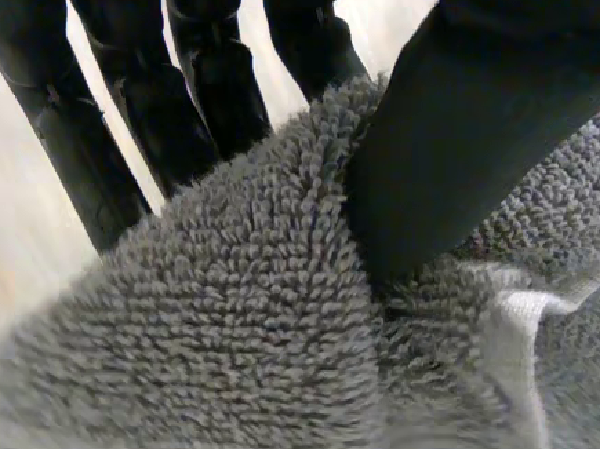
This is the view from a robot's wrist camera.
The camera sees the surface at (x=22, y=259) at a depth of 494mm.
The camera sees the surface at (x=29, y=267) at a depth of 495mm.
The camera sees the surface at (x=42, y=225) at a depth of 507mm.
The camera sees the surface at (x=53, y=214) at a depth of 512mm.
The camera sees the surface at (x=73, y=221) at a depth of 518mm.
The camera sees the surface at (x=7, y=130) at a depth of 511mm.
